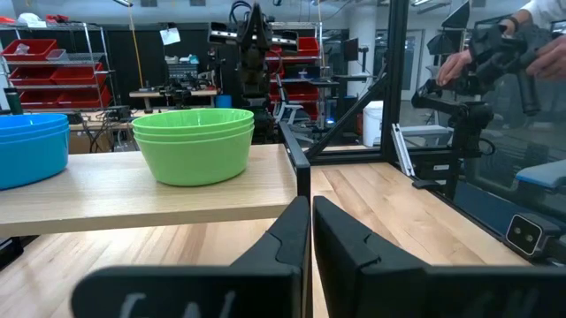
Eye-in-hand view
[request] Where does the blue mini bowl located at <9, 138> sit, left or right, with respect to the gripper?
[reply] left
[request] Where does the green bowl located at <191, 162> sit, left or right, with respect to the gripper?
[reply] left
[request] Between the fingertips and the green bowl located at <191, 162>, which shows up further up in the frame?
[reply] the green bowl located at <191, 162>
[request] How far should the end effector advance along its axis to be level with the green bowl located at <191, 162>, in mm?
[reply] 137
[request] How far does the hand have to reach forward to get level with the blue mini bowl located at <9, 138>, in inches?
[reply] 6.0
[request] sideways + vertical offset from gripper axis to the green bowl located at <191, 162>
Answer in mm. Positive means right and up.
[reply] [-92, -31]
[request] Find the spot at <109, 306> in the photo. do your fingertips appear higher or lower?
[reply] higher
